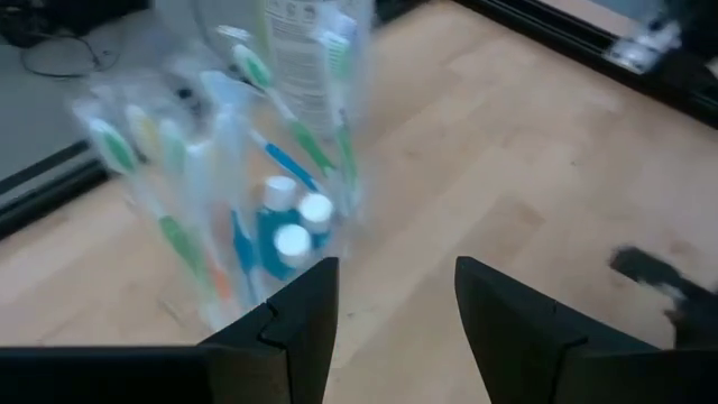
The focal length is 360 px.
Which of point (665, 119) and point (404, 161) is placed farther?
point (665, 119)

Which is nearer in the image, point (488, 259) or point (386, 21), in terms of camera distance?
point (488, 259)

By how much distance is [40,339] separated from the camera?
0.288 m

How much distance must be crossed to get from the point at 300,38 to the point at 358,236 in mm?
184

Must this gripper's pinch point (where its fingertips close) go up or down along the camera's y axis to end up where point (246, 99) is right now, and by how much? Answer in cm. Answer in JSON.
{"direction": "up", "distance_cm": 7.8}

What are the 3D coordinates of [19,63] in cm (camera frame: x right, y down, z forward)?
(-165.7, -68.8, 174.6)

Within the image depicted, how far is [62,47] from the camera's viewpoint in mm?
1829

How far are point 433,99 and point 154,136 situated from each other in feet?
1.173

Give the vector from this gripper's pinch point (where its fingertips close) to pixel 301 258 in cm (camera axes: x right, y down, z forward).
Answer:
(-5.1, 1.6, 13.5)

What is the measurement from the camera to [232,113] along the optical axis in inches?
7.37

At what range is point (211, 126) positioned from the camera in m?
0.182

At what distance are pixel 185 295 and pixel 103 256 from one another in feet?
0.298

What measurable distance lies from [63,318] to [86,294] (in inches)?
0.90

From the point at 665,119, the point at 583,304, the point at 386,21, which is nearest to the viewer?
the point at 583,304

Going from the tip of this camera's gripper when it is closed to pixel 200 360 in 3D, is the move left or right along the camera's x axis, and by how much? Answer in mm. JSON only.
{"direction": "left", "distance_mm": 26}

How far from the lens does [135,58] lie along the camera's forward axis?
1.808m

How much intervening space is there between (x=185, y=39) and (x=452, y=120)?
1969 mm

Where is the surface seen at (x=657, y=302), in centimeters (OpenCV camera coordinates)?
(27.0, 8.8, 32.8)

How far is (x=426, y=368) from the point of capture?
0.947ft

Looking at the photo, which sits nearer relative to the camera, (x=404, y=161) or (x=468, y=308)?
(x=468, y=308)

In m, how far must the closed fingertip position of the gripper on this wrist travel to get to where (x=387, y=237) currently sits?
0.244

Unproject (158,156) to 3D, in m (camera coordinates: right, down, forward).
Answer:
(-0.108, -0.026, 0.191)

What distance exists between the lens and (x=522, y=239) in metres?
0.358

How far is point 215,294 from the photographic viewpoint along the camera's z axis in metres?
0.237

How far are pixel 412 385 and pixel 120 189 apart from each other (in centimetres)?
33.9

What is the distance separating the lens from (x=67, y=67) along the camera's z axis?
174.5 cm

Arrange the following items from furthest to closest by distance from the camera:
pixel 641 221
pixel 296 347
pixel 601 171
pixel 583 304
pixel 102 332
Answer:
pixel 601 171 > pixel 641 221 > pixel 583 304 > pixel 102 332 > pixel 296 347
